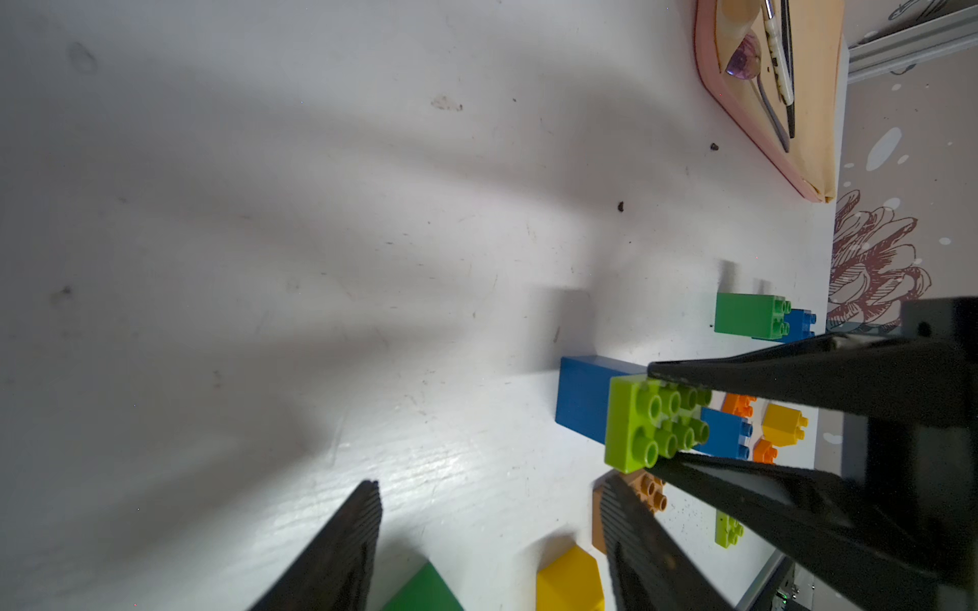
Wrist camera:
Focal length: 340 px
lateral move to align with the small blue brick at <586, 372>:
right: 4.7 cm
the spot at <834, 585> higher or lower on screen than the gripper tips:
lower
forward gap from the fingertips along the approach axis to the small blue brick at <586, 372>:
6.8 cm
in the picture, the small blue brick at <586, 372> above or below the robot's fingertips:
above
